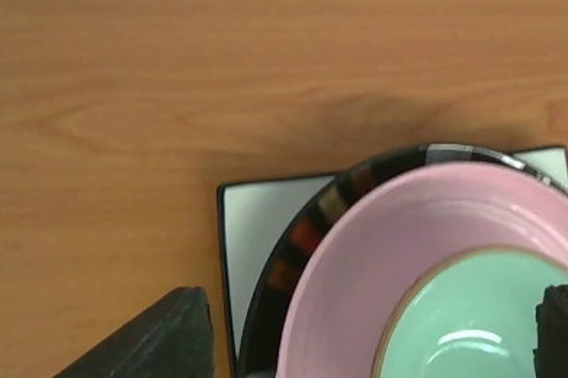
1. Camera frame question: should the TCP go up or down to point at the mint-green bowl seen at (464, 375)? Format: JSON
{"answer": "down"}
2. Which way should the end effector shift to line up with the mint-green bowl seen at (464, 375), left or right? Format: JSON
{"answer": "right"}
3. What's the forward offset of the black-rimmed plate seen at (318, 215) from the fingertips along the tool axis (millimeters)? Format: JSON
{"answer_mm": 154}
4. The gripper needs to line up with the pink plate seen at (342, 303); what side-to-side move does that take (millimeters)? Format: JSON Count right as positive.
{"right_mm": -13}
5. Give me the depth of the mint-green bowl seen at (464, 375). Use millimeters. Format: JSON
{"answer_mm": 253}
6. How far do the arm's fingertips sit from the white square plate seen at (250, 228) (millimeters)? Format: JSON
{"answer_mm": 200}
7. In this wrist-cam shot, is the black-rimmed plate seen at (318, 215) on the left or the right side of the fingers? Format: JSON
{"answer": "left"}
